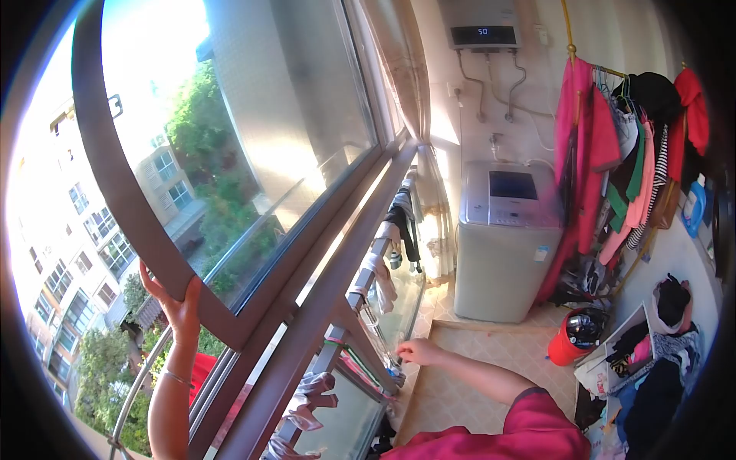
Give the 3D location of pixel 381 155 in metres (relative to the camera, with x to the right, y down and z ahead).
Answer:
(0.038, -0.266, 0.891)

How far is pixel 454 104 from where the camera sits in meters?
1.041

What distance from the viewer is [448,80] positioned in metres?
0.982

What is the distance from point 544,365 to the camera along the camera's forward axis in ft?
3.291

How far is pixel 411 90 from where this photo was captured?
33.06 inches

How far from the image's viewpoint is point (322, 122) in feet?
4.303

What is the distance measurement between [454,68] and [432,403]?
1799 millimetres

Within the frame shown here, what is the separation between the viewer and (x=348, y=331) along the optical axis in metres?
0.557

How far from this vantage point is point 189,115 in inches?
304.61

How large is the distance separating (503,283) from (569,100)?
91.0 centimetres

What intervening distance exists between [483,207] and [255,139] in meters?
1.506

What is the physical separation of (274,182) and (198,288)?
1.450 m

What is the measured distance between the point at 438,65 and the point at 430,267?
1179 millimetres

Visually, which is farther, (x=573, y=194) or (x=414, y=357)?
(x=573, y=194)

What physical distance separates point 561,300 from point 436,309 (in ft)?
2.854

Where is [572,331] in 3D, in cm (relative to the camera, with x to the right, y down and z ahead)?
(111.0, 59.4, 84.8)

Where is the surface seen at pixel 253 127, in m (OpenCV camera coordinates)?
(-0.825, -0.672, 1.385)

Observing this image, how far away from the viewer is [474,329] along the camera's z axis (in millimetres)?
1325

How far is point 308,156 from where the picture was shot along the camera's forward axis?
142.1cm
